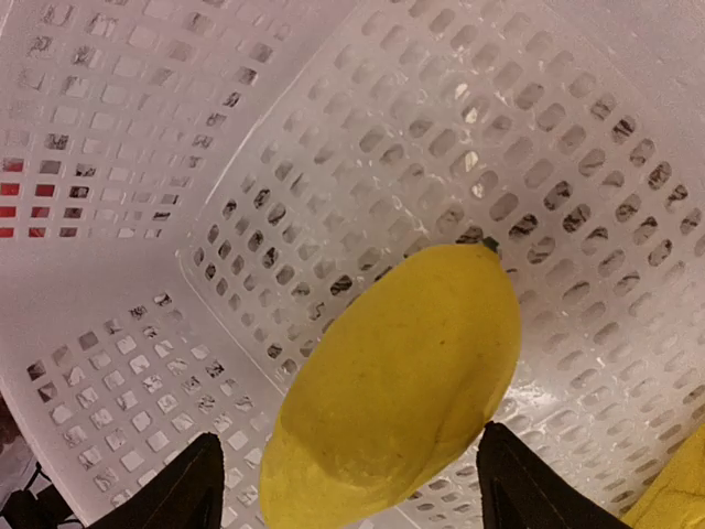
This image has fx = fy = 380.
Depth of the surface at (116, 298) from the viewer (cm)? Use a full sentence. The surface at (116, 298) sits 15.2 centimetres from the camera.
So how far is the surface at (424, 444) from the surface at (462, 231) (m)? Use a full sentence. The distance of the surface at (424, 444) from the surface at (462, 231) is about 0.070 metres.
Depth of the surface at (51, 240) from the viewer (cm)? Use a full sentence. The estimated depth of the surface at (51, 240) from the camera is 12.0 centimetres.
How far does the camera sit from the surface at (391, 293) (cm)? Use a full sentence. The distance between the lens and the surface at (391, 293) is 10.2 centimetres.
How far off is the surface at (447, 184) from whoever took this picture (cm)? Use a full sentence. Measured from the camera, the surface at (447, 184) is 12.1 centimetres away.
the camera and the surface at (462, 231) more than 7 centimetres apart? yes
